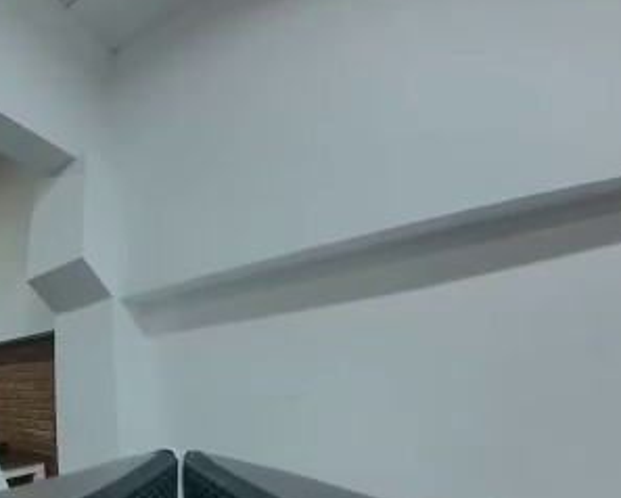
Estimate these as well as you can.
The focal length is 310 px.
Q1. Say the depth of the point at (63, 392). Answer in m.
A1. I'd say 0.935 m.

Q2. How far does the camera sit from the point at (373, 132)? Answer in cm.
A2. Maybe 106.4 cm.

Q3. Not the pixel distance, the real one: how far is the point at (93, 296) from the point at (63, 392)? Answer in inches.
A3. roughly 17.8 in

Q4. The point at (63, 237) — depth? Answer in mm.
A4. 989 mm, roughly.

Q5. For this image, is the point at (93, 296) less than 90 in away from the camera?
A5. Yes.

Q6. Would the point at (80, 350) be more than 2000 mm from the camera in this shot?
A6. No.

